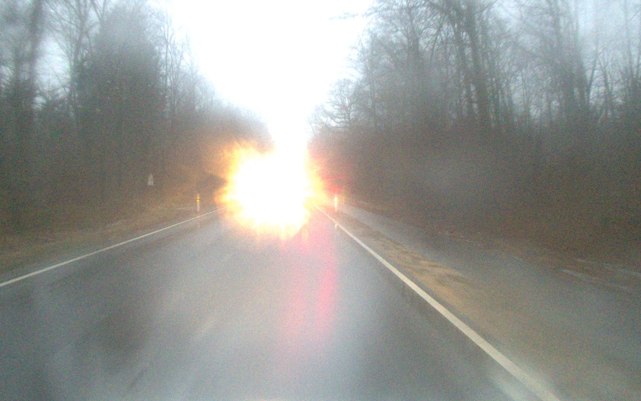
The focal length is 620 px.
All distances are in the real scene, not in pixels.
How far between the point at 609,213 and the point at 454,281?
910cm

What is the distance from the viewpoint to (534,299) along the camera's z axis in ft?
30.4

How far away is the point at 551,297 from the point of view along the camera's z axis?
9.57 m

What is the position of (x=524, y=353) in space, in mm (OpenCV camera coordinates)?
(2018, 1436, 6170)

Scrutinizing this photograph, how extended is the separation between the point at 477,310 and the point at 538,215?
15842mm

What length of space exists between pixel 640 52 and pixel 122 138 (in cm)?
4633

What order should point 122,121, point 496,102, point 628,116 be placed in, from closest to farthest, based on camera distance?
point 628,116 → point 496,102 → point 122,121

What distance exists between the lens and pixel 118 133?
54928 mm

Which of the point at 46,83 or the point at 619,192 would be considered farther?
the point at 46,83

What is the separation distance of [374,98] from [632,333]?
36.4m

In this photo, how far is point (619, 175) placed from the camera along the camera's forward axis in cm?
1750

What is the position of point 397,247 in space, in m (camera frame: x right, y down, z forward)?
(2.02, 1.18, 16.39)

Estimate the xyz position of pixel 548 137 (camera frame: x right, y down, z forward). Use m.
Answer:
(9.16, -2.42, 24.91)

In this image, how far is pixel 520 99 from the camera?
23.5 meters

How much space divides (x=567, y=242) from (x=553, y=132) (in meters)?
6.40

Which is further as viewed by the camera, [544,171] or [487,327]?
[544,171]

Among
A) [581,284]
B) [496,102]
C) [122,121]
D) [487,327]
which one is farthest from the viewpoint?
[122,121]

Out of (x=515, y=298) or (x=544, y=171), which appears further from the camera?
(x=544, y=171)

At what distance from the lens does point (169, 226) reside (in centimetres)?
2369

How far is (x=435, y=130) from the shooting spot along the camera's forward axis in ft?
114

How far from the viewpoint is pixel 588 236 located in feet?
60.0

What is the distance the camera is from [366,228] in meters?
23.3

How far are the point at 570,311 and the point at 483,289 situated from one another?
178 centimetres
